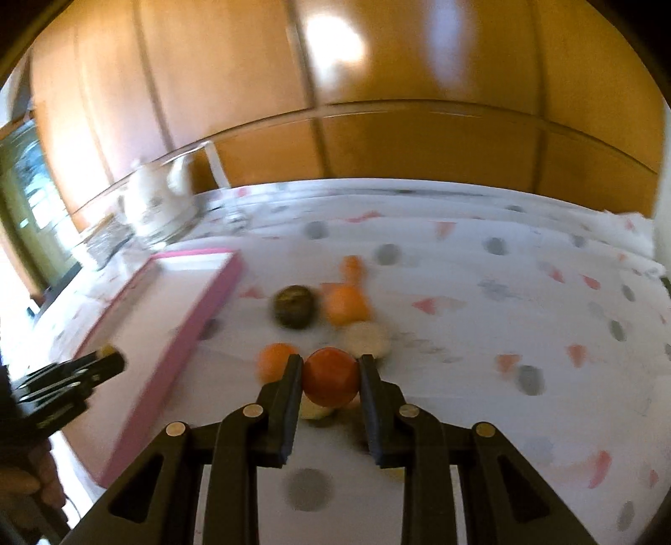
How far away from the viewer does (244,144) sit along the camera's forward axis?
0.435 m

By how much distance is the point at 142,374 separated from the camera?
211 mm

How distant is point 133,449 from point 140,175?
18.83 inches

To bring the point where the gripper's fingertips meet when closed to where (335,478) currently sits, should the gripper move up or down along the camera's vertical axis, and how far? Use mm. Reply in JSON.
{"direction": "down", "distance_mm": 84}

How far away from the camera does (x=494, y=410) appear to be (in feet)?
0.480

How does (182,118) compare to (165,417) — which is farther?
(182,118)

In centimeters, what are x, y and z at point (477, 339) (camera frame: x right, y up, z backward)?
(12.7, -4.1, -19.4)

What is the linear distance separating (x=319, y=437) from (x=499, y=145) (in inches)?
18.31

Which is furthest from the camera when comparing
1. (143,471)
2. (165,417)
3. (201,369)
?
(201,369)

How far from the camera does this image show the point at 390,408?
3.18 inches

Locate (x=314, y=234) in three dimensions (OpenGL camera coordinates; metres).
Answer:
(-0.020, 0.075, -0.332)

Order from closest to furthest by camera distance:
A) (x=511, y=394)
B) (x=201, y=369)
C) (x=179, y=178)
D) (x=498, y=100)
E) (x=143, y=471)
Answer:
(x=143, y=471) → (x=511, y=394) → (x=201, y=369) → (x=498, y=100) → (x=179, y=178)

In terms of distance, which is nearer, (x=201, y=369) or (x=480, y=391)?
(x=480, y=391)

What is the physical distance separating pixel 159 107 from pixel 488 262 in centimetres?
72.1

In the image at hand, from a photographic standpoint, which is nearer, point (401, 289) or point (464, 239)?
point (401, 289)

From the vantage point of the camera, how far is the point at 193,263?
1.087 feet

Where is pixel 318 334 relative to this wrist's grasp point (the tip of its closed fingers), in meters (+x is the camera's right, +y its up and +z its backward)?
(-0.011, -0.001, -0.099)

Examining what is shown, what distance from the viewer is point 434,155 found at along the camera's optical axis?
35.8cm

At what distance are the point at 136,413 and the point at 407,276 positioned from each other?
29.1cm

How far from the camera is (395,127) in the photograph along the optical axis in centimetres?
34.7

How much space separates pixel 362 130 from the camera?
1.204 feet

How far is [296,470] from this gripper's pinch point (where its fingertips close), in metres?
0.086

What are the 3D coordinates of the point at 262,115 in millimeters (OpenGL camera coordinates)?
(-122, 325, -382)

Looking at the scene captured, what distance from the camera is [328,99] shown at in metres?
0.340

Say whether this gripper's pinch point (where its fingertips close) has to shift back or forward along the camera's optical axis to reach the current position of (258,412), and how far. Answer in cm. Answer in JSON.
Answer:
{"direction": "back", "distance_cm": 5.3}

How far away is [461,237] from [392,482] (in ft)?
0.875

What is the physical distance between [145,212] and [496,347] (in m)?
0.571
